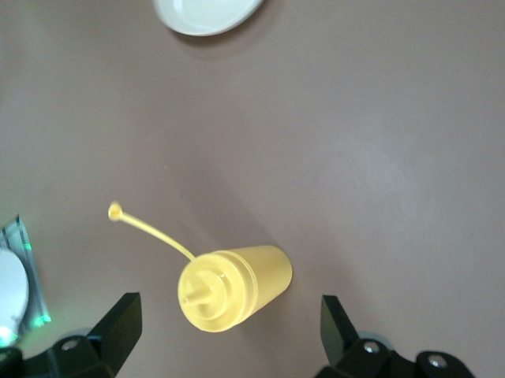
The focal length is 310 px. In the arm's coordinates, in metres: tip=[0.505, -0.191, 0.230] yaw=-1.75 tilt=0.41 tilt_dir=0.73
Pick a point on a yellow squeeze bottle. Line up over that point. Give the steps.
Yellow squeeze bottle: pixel (225, 285)
Spot straight below the gripper: (305, 259)
Gap right in the picture ≈ -0.034 m
Gap up in the picture ≈ -0.004 m
Picture right, in the arm's axes = (cos(yaw), sin(yaw)) = (cos(-1.75), sin(-1.75)) = (-0.178, -0.984)
Picture up, in the arm's axes = (-sin(yaw), cos(yaw)) = (0.984, -0.178)
Move = gap right * picture right + gap up * picture up = -0.034 * (-0.178, -0.984) + (-0.004) * (0.984, -0.178) = (0.002, 0.034) m
Goal = tip + move = (0.505, -0.191) + (0.002, 0.034) = (0.507, -0.157) m
Length of the move = sqrt(0.002^2 + 0.034^2) = 0.034 m
Lined up before the move (within 0.02 m)? 0.034 >= 0.02, so no
